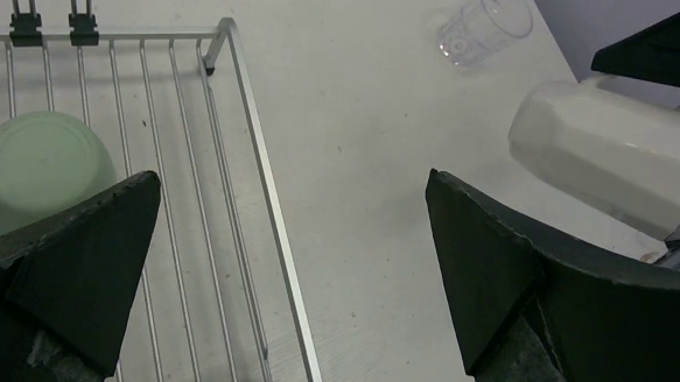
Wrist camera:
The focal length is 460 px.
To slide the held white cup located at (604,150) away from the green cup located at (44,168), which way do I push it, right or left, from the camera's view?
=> right
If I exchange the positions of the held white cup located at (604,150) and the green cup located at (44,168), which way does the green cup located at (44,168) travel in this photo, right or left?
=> right
